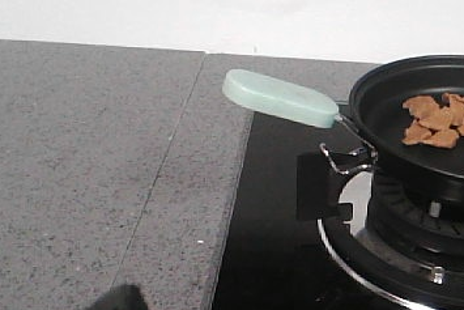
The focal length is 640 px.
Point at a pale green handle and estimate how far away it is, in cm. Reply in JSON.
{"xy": [256, 92], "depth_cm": 32.8}
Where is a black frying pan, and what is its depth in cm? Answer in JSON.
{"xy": [446, 174], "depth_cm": 32.8}
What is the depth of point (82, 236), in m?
0.411
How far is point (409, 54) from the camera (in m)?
0.654
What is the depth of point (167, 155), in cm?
49.4
